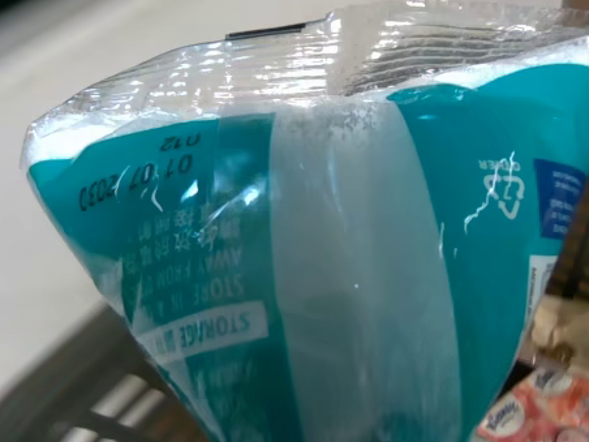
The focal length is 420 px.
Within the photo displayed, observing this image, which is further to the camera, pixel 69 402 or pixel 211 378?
pixel 69 402

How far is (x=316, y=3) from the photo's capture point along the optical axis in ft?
1.400

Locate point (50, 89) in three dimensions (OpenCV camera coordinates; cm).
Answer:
(-19.3, -10.5, 34.7)

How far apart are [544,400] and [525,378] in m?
0.020

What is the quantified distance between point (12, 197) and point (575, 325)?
44.3 cm

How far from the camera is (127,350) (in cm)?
24.6

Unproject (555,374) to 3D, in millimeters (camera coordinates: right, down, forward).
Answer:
(204, 120, 315)

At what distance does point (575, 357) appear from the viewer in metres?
0.294

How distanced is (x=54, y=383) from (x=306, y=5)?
15.07 inches

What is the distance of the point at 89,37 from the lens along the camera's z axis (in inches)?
13.91

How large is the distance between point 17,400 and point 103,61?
10.18 inches

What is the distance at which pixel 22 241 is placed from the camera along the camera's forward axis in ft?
1.154

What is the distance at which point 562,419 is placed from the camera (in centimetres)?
29.7

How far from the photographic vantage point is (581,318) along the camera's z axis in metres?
0.298

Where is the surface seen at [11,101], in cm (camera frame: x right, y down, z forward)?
(-21.9, -9.3, 34.2)

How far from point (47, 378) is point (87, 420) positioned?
38 mm

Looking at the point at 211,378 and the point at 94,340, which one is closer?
the point at 211,378

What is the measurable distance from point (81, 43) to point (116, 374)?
26.4cm

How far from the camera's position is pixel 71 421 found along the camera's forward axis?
0.238 m

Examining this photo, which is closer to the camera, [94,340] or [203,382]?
[203,382]

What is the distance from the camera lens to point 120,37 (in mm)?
359
